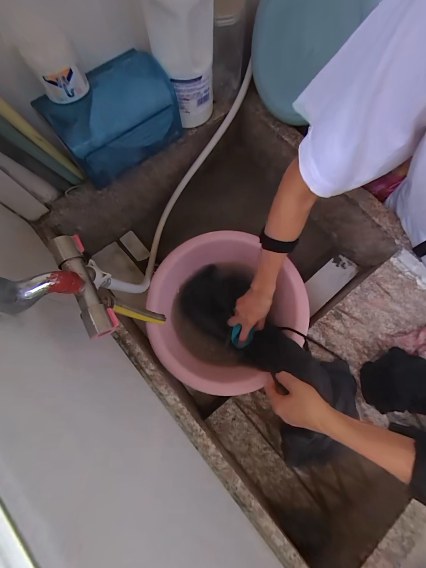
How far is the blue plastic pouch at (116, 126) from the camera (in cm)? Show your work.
Endpoints: (64, 145), (168, 76)
Physical span ≈ 24.0 cm
Apparent span = sqrt((168 - 64)^2 + (145 - 76)^2) = 125 px
Focal length ≈ 240 px
Depth = focal length * physical span / apparent span = 240 * 24.0 / 125 = 46.1 cm
